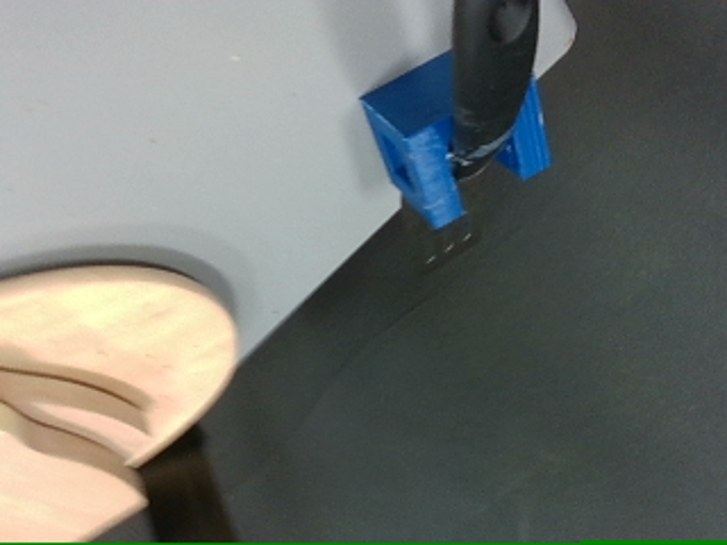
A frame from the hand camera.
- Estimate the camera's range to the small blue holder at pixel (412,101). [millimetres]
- 239 mm or so.
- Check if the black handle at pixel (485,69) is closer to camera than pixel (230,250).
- Yes.
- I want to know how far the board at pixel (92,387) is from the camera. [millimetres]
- Maybe 265 mm.
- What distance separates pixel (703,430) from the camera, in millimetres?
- Pixel (703,430) sits about 347 mm away.
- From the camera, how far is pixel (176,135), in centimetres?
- Its depth is about 23.1 cm.
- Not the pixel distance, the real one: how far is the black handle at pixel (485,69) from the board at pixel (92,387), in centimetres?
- About 18.7 cm.
